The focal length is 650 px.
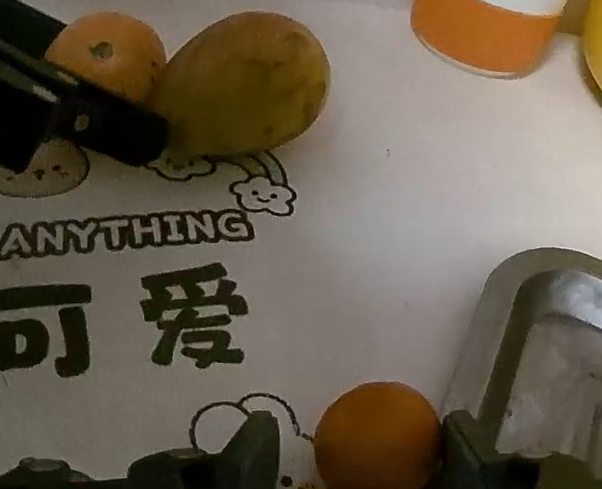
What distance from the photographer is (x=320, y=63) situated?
22.9cm

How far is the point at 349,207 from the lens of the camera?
9.52 inches

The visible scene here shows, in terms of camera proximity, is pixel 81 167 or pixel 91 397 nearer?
pixel 91 397

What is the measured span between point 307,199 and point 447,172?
6.8 centimetres

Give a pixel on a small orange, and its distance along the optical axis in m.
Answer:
(377, 442), 0.147 m

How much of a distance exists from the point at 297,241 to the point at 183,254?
0.040 meters

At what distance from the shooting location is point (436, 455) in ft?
0.493

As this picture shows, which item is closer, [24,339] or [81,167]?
[24,339]

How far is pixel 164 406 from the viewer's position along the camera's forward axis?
0.172 m

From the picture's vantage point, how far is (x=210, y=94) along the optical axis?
211 mm

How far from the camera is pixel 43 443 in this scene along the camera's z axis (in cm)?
15.6

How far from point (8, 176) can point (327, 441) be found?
0.484 feet

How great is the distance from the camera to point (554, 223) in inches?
10.32

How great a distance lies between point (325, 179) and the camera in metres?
0.250

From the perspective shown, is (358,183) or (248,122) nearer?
(248,122)

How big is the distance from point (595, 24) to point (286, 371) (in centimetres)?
26.9

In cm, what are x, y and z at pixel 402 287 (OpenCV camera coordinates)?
(3.5, 1.5, 22.1)

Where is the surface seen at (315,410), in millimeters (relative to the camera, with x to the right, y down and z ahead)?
(4, 47, 181)
